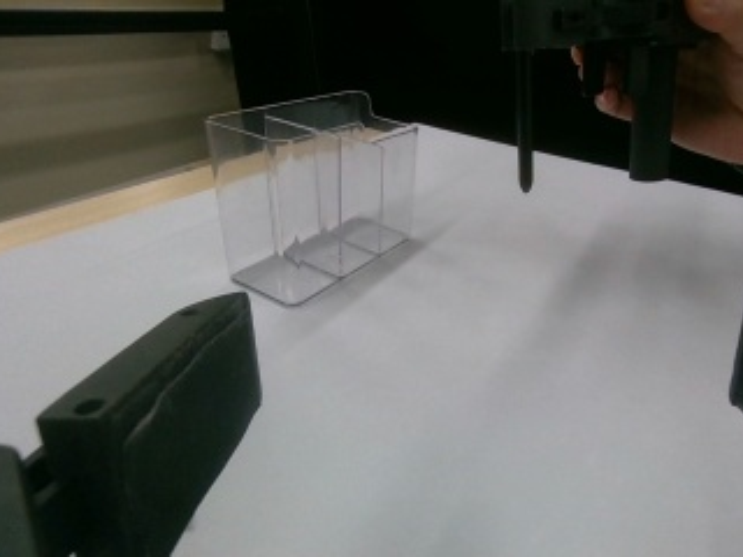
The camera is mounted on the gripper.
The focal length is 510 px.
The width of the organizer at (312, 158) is 13cm.
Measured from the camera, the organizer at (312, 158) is 27cm away.
